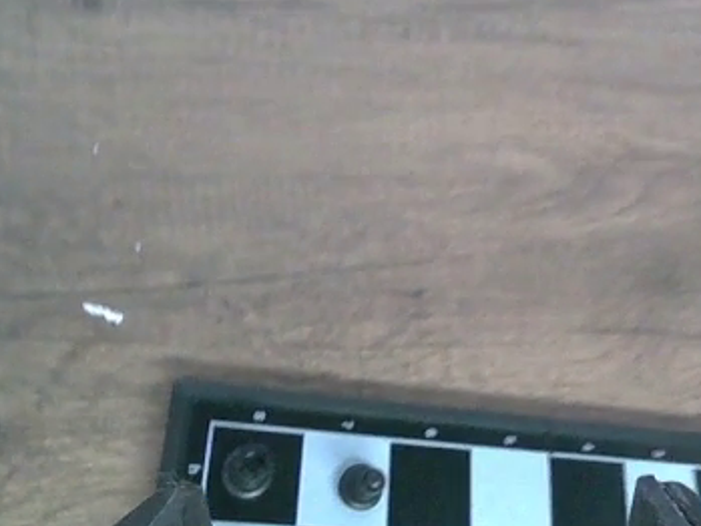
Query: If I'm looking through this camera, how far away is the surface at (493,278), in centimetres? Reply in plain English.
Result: From the lens, the surface at (493,278) is about 34.3 centimetres away.
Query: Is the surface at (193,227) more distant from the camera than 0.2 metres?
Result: Yes.
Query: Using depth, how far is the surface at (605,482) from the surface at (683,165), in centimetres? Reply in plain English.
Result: The estimated distance from the surface at (683,165) to the surface at (605,482) is 18.0 centimetres.
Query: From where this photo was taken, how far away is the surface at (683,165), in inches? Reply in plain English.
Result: The surface at (683,165) appears at a camera distance of 15.4 inches.
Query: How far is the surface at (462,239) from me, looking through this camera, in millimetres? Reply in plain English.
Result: The surface at (462,239) sits 347 millimetres from the camera.
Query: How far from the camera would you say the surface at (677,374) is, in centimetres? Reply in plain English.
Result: From the viewpoint of this photo, the surface at (677,374) is 34.4 centimetres away.
